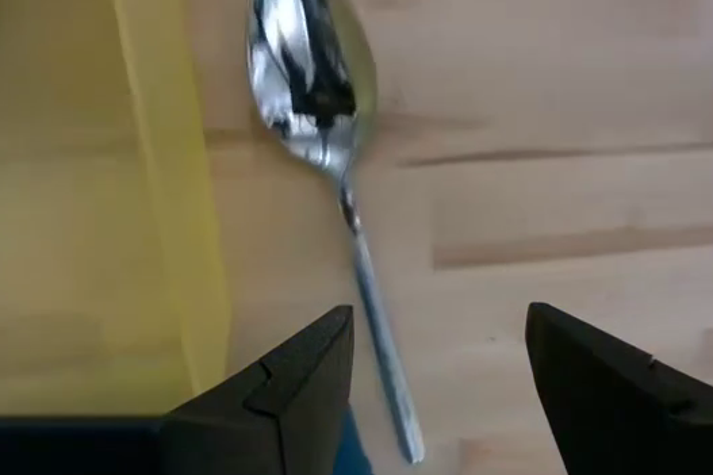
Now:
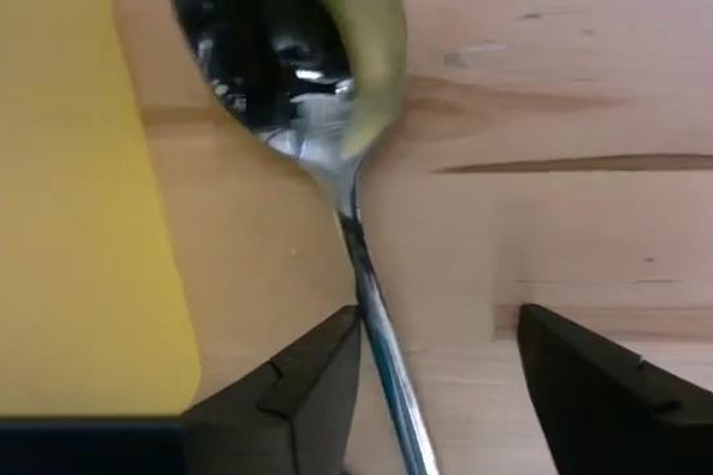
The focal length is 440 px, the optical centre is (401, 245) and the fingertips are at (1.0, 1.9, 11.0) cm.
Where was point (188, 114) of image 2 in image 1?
[237, 134]
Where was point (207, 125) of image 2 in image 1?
[249, 141]
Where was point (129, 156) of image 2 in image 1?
[195, 164]
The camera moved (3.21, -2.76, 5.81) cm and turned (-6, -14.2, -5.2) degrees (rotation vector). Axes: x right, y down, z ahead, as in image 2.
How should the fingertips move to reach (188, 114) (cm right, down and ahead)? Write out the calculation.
Match in image 1: (237, 134)
Lens distortion: small
With the camera's turn undone = (237, 134) rotated by (6, 14.2, 5.2) degrees = (362, 82)
Disparity in x = 362 - 188 = 174 px
Pixels from centre = 362 - 401 = -39 px
Depth = (focal length * move right - pixels from centre * move ahead) / disparity = (440 * 3.21 - (-39) * 5.81) / 174 = (1412.4 - (-226.59)) / 174 = 1638.99 / 174 = 9.4 cm
Right of the camera = (x - centre x) * depth / focal length = (188 - 401) * 9.4 / 440 = -4.6 cm
Down from the camera = (y - centre y) * depth / focal length = (114 - 245) * 9.4 / 440 = -2.8 cm
From the fingertips = (right, down, depth) - fingertips = (-4.6, -2.8, 9.4) - (1.0, 1.9, 11.0) = (-5.6, -4.7, -1.6) cm
Between the fingers? no
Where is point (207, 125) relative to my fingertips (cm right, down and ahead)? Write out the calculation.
Match in image 1: (249, 141)
Lens distortion: small
With the camera's turn undone = (249, 141) rotated by (6, 14.2, 5.2) degrees = (372, 89)
Disparity in x = 372 - 207 = 165 px
Pixels from centre = 372 - 401 = -29 px
Depth = (focal length * move right - pixels from centre * move ahead) / disparity = (440 * 3.21 - (-29) * 5.81) / 165 = (1412.4 - (-168.49)) / 165 = 1580.89 / 165 = 9.6 cm
Right of the camera = (x - centre x) * depth / focal length = (207 - 401) * 9.6 / 440 = -4.2 cm
Down from the camera = (y - centre y) * depth / focal length = (125 - 245) * 9.6 / 440 = -2.6 cm
From the fingertips = (right, down, depth) - fingertips = (-4.2, -2.6, 9.6) - (1.0, 1.9, 11.0) = (-5.2, -4.5, -1.4) cm
Between the fingers? no
